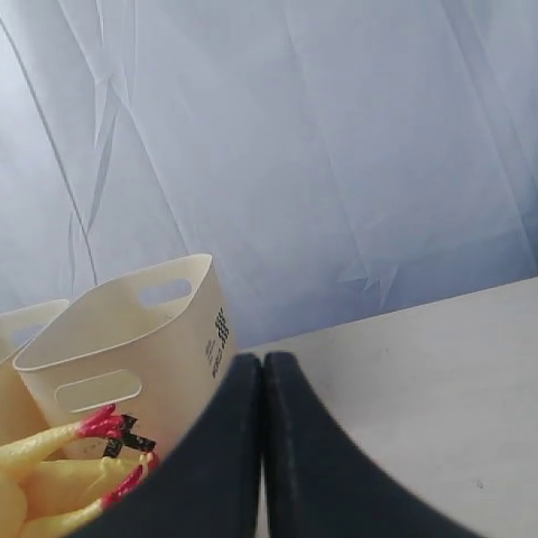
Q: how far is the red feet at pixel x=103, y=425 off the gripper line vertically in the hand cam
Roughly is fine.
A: 19 centimeters down
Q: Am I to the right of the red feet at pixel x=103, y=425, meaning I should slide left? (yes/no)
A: yes
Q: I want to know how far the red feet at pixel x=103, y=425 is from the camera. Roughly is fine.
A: around 40 centimeters
